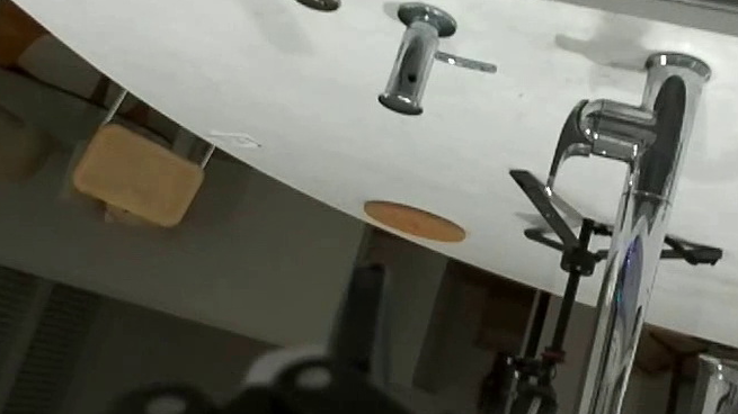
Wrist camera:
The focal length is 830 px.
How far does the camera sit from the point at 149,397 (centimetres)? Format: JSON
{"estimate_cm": 11.1}
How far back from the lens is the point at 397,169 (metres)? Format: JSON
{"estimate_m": 1.142}
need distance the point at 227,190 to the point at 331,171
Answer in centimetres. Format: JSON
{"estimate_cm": 377.3}
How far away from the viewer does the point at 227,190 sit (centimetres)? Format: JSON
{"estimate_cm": 496.8}
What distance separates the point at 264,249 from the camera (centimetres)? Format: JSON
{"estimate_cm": 490.7}
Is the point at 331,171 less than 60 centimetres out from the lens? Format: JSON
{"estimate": false}
